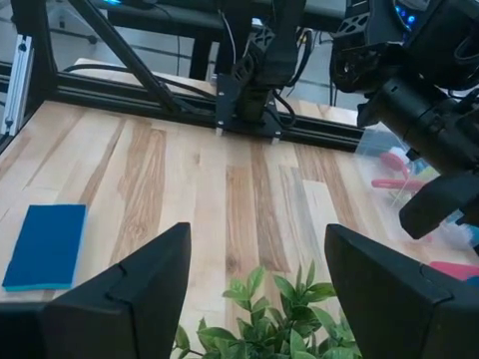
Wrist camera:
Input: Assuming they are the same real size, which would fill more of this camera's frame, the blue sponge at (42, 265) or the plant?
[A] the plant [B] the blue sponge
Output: [A]
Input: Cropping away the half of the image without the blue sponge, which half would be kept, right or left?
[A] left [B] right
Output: [A]
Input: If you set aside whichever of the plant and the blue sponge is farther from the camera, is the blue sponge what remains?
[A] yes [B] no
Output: [B]
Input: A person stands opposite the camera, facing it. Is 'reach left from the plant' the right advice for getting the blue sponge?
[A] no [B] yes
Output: [A]
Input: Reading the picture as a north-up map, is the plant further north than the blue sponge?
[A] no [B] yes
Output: [A]
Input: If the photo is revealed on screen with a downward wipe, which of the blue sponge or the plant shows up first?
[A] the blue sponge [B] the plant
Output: [A]
